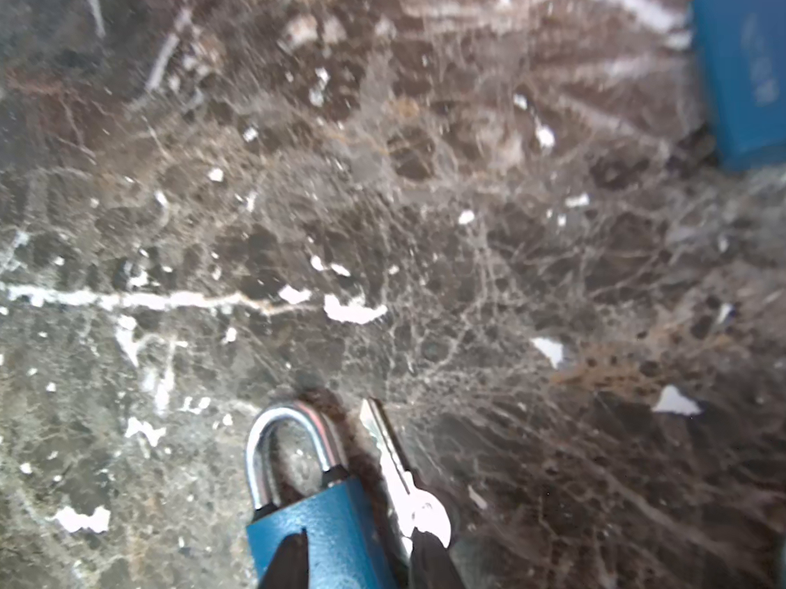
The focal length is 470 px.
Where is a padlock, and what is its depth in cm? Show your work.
Pixel: (327, 515)
Edge pixels: (249, 548), (370, 504)
Size in the image = sqrt((370 - 249)^2 + (548 - 504)^2) = 129 px
Actual size ≈ 3.7 cm
Distance = focal length * actual size / size in the image = 470 * 3.7 / 129 = 13.5 cm
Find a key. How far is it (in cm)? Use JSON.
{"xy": [407, 485], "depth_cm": 13.0}
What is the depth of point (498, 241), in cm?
13.0
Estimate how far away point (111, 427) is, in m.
0.184
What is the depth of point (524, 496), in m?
0.116
